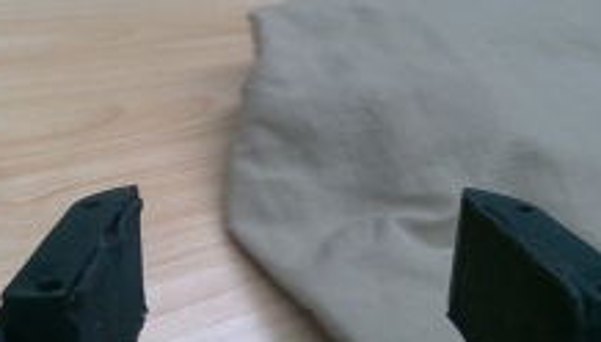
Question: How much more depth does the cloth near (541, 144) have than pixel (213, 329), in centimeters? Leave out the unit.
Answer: 3.4

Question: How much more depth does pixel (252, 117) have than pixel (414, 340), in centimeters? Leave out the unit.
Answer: 4.6

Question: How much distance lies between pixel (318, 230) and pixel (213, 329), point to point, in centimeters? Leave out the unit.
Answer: 5.1

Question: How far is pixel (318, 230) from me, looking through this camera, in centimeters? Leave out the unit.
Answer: 21.5

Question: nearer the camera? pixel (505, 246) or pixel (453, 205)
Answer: pixel (505, 246)

